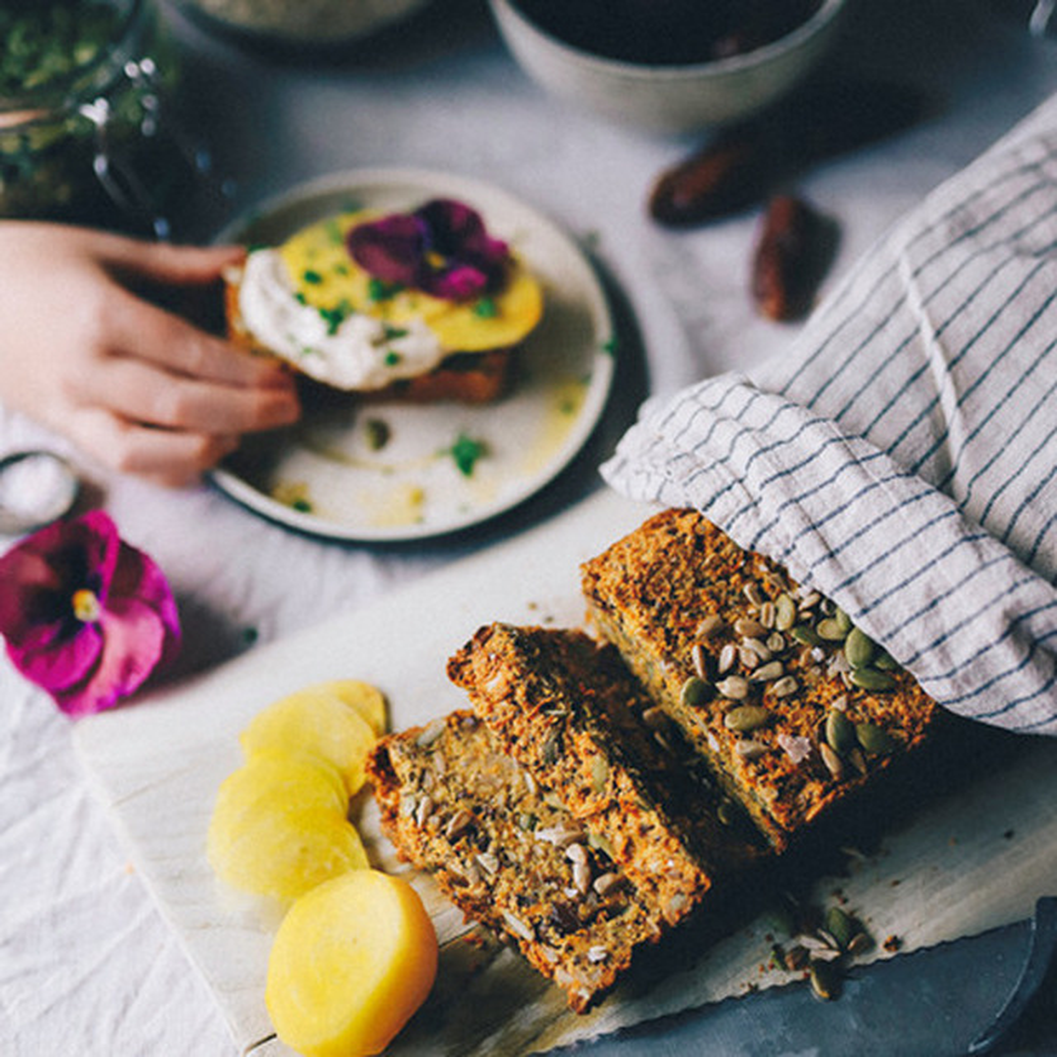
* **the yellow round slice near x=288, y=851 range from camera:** 20.5 in.
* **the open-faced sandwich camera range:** 24.0 in.
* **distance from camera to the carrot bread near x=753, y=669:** 19.6 in.
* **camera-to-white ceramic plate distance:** 24.8 in.
